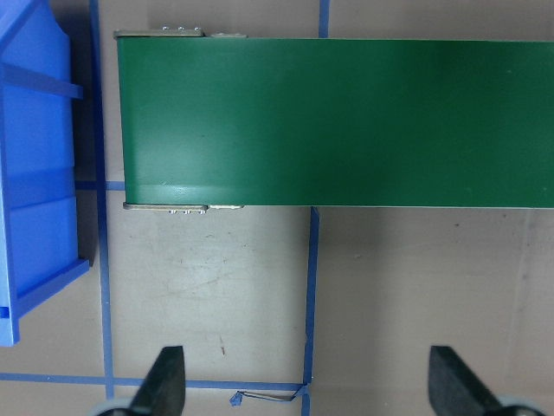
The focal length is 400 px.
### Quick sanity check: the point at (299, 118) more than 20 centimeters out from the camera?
Yes

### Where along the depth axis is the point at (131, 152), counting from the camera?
37.5 centimeters

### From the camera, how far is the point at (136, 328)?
47.7 centimeters

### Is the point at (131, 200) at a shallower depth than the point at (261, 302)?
Yes

